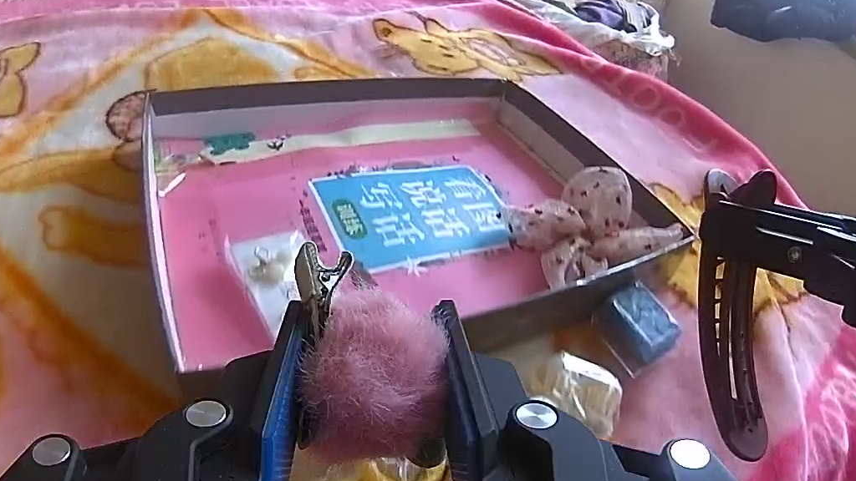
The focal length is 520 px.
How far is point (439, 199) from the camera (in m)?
0.330
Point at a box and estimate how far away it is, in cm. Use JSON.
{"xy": [245, 162], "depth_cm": 33.6}
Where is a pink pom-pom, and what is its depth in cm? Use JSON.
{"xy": [375, 387], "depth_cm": 8.8}
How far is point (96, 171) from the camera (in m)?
0.308
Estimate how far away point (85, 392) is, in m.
0.185
